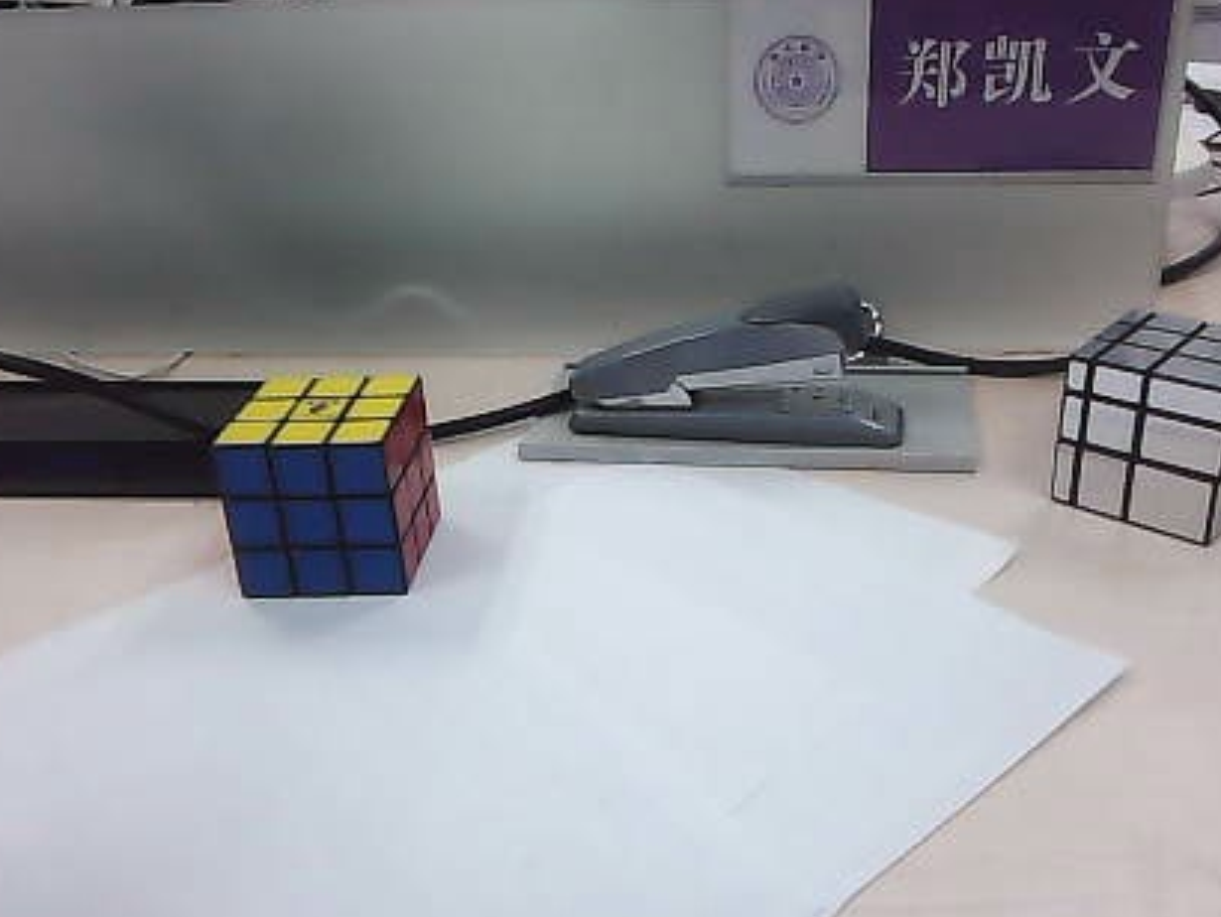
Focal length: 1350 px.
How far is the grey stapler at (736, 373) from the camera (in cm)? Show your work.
Actual size: about 4.9 cm
Endpoints: (734, 439), (739, 314)
Size in pixels = sqrt((739 - 734)^2 + (439 - 314)^2) = 125 px
Depth = focal length * actual size / size in pixels = 1350 * 4.9 / 125 = 52.9 cm
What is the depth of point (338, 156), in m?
0.625
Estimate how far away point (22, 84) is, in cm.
62.3
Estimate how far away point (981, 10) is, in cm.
54.7
